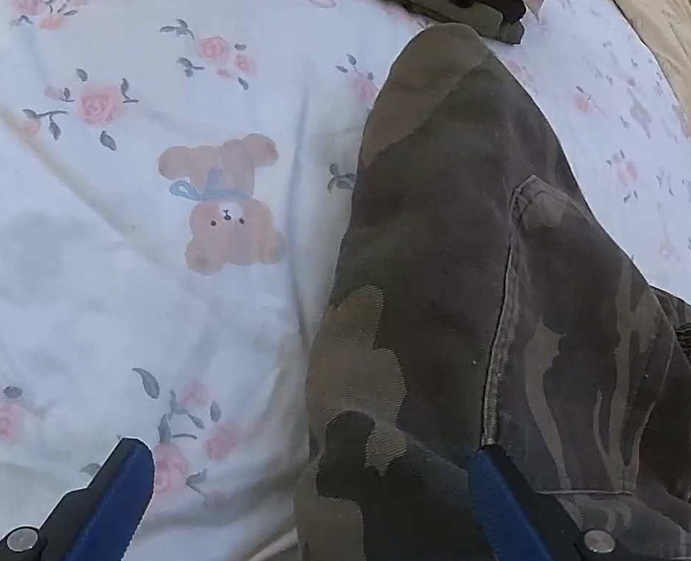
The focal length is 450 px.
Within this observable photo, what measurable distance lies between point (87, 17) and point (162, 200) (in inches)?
4.74

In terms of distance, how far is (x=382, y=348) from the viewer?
14.4 centimetres

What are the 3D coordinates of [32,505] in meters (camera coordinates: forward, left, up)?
(0.107, 0.102, -0.072)

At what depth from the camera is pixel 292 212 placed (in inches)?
7.49

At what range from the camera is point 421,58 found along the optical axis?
0.644ft

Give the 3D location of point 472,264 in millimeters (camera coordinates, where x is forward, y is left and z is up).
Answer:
(151, -44, 6)

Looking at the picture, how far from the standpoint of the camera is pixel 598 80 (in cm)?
39.7

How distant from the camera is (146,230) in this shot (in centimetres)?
15.9

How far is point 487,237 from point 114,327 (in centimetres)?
13.6

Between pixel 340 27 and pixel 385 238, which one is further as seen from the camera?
pixel 340 27

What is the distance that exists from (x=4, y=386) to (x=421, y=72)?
0.213m

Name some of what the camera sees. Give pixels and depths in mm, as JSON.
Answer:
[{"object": "white floral bedsheet", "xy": [50, 238], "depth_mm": 141}]

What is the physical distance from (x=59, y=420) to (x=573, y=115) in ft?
1.369

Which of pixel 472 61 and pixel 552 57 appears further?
pixel 552 57

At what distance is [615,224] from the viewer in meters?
0.318

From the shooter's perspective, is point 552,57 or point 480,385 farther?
point 552,57

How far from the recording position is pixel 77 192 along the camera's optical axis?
5.93 inches

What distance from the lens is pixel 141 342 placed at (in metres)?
0.145
